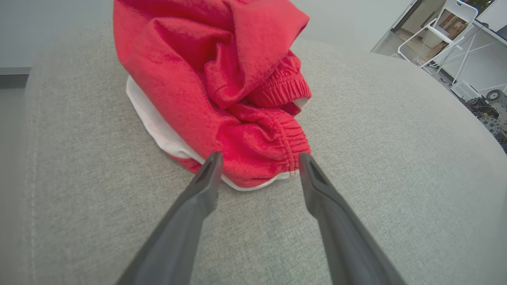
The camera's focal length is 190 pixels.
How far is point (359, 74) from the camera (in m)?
0.355
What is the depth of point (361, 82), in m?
0.334
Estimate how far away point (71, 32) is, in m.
0.206
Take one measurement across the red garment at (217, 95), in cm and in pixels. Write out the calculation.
Physical size ≈ 14.0 cm
Endpoints: (127, 95), (311, 95)
Size in the image = 311 − 127 = 184 px
